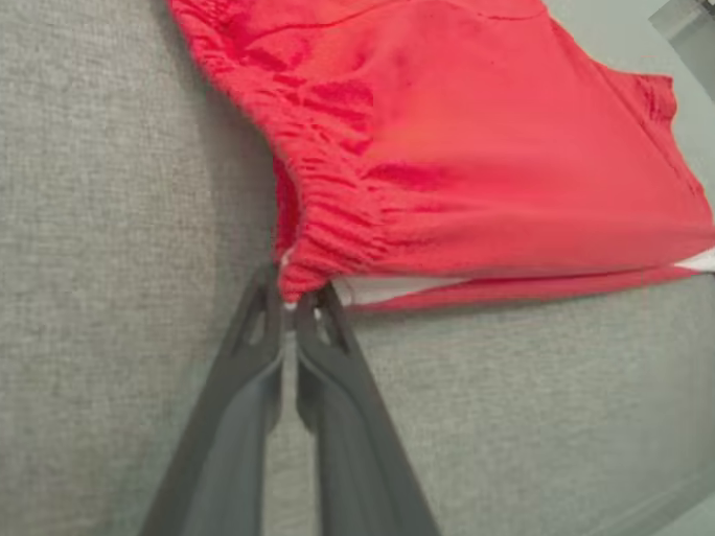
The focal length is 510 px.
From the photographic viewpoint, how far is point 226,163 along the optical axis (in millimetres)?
132

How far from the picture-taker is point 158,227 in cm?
11.4

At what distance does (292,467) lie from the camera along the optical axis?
0.117 metres

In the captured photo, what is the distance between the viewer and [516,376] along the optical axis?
6.96 inches

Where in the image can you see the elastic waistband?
(325, 250)

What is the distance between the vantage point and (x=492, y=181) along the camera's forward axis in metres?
0.184

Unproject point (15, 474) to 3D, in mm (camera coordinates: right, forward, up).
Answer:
(-61, 83, -38)

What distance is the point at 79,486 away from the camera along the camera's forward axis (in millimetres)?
89

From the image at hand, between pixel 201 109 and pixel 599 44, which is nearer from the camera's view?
pixel 201 109

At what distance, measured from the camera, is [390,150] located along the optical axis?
0.517 feet

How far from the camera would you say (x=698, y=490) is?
0.228m

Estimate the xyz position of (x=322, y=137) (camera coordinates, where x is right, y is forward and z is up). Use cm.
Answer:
(-1.0, 14.4, 3.7)

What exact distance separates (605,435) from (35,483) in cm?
18.6

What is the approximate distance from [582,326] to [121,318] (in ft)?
0.571

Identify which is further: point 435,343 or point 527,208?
point 527,208

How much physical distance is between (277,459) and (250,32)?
0.394ft

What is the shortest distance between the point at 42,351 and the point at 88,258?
22 mm

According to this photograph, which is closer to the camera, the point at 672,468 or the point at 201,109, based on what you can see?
the point at 201,109
